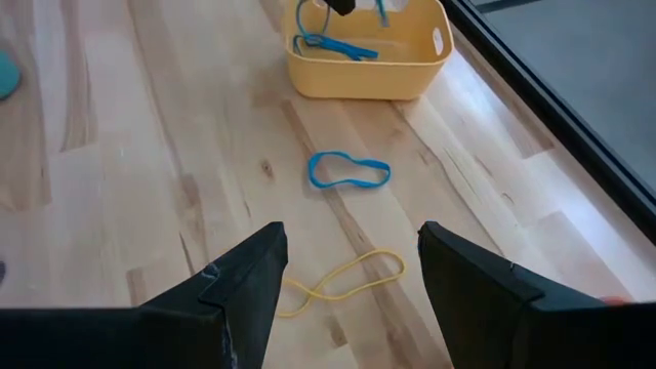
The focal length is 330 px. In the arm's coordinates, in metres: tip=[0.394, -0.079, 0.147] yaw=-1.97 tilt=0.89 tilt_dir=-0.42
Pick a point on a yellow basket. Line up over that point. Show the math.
Yellow basket: pixel (393, 77)
Where the gripper would land: (336, 314)
Offset right in the picture ≈ 0.051 m
Offset up in the picture ≈ 0.193 m
Picture right, in the arm's axes = (cos(yaw), sin(yaw)) = (cos(-1.97), sin(-1.97)) = (-0.389, -0.921)
Picture up, in the arm's axes = (-sin(yaw), cos(yaw)) = (0.921, -0.389)
Move = offset right * picture right + offset up * picture up = 0.051 * (-0.389, -0.921) + 0.193 * (0.921, -0.389) = (0.158, -0.122) m
Target = tip + move = (0.394, -0.079) + (0.158, -0.122) = (0.552, -0.201) m
Length of the move = sqrt(0.158^2 + (-0.122)^2) = 0.200 m
Already lined up (within 0.02 m)? 0.200 >= 0.02, so no
